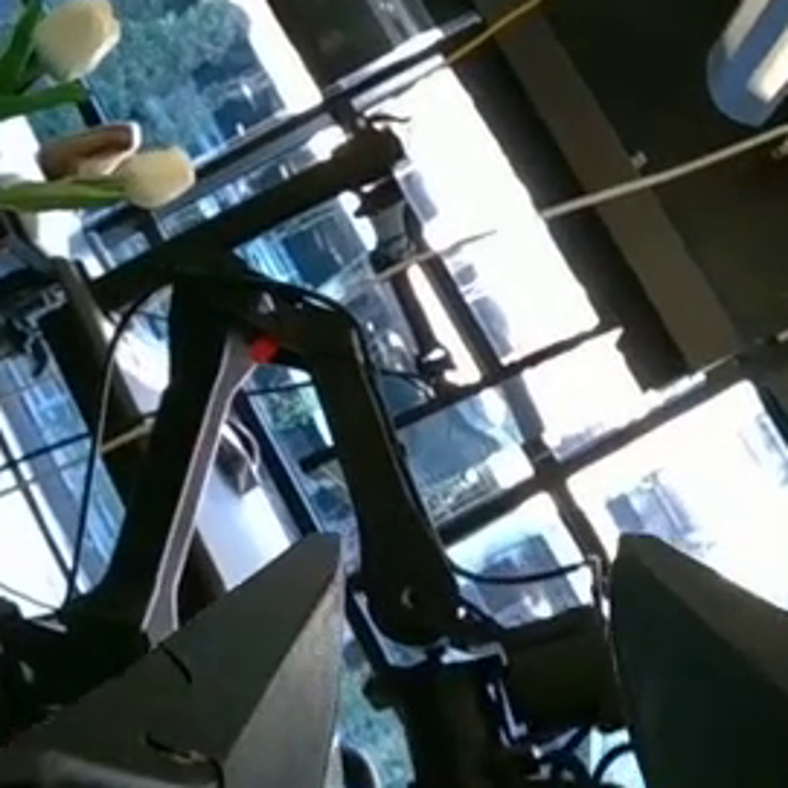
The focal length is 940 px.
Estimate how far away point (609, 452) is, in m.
3.176
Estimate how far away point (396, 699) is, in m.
0.553
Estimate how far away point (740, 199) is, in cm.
315.9
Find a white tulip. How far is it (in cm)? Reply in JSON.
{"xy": [77, 30], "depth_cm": 47.0}
